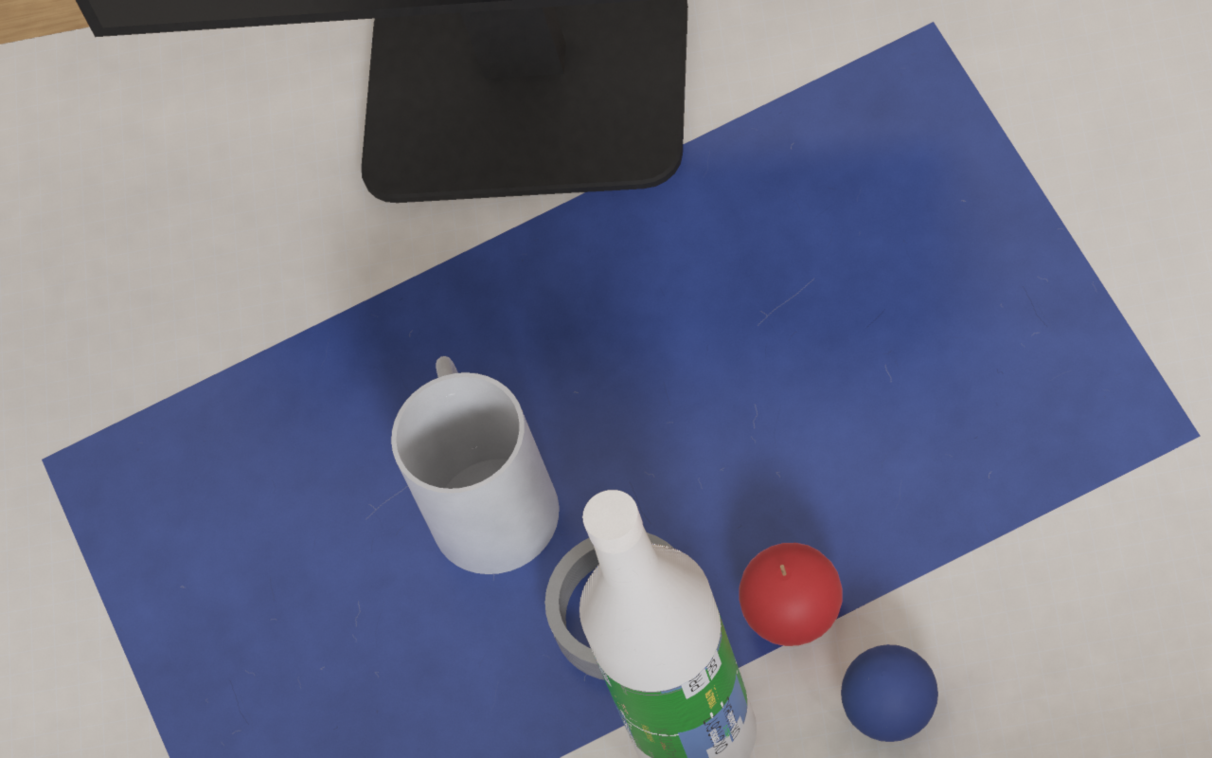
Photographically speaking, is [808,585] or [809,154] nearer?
[808,585]

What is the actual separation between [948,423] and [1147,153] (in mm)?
232

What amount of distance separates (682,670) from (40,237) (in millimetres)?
660

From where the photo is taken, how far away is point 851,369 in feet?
7.486

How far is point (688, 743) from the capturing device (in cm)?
210.0

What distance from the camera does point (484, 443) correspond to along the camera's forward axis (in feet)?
7.458

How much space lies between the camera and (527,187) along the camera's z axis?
7.810ft

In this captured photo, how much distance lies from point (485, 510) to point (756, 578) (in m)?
0.171

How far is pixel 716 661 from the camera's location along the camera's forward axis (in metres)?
2.046

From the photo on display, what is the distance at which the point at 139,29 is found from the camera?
2.376 m

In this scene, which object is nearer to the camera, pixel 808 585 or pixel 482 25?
pixel 808 585

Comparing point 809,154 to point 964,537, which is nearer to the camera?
point 964,537

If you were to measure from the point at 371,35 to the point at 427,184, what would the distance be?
0.141 m

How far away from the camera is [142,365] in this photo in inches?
93.64

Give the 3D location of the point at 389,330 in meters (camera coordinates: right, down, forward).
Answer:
(-0.143, -0.032, 2.357)

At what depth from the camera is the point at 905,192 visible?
7.671 ft

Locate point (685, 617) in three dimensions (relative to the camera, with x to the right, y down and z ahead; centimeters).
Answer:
(4.4, 13.3, 199.3)
